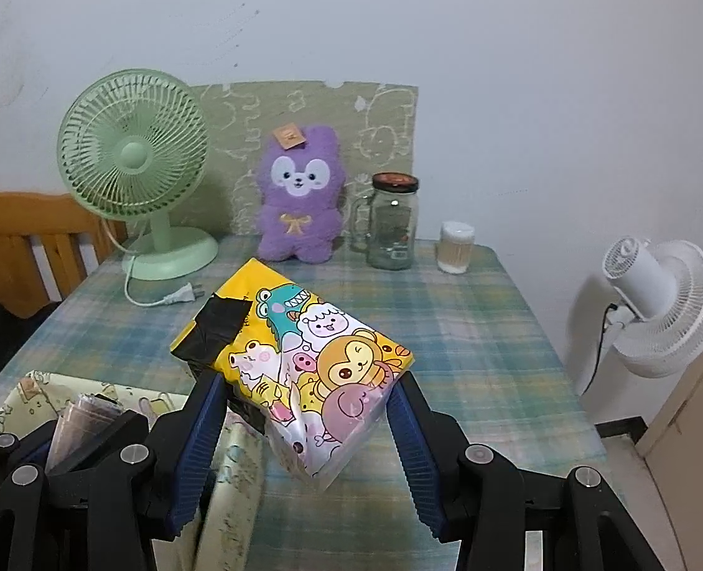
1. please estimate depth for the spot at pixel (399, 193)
559 mm
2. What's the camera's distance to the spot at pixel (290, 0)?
499 mm
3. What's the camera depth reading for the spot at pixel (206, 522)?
166 mm
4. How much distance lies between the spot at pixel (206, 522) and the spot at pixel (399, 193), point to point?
496 mm
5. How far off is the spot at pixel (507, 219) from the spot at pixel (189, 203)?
624 mm
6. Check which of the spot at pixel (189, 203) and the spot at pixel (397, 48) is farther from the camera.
the spot at pixel (189, 203)
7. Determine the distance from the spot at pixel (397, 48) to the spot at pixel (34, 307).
1054 mm
